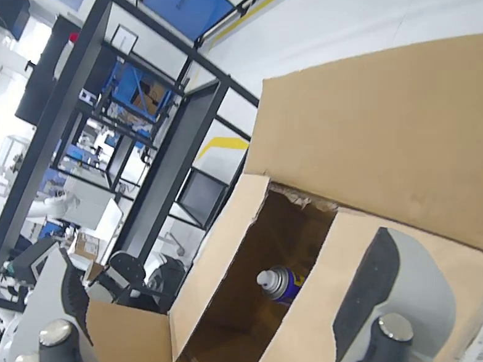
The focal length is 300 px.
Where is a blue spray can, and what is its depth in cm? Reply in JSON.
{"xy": [279, 284], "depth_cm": 33.8}
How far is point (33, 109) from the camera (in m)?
2.391
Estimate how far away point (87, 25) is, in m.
0.629
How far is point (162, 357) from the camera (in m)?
0.339
